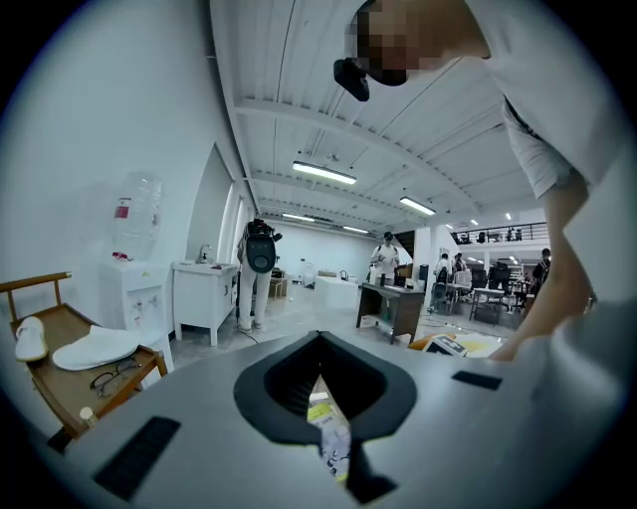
Range to the spot at (419, 142)?
A: 5.9 m
B: 3.2 m
C: 1.7 m
D: 10.9 m

C

Of the two, the spot at (331, 118) and the spot at (294, 212), which is closest to the camera?
A: the spot at (331, 118)
B: the spot at (294, 212)

A

Estimate the depth separation of the spot at (217, 205) relative to the spot at (194, 213).
A: 0.8 m
B: 0.5 m

A

What distance is the spot at (315, 175) from the camera at?
A: 2.2 m
B: 7.5 m
C: 4.9 m
D: 3.3 m

D

Find the real distance, not the image one, between the spot at (217, 205) and the spot at (331, 118).
A: 1.5 m
B: 2.5 m
C: 6.7 m
D: 4.0 m

B

Guess how far the spot at (204, 171) is from the lens.
A: 1.0 m
B: 1.7 m

B

Any idea how far the spot at (315, 175) is from the spot at (194, 213)?
A: 0.5 m
B: 0.8 m
C: 2.6 m
D: 1.5 m

C

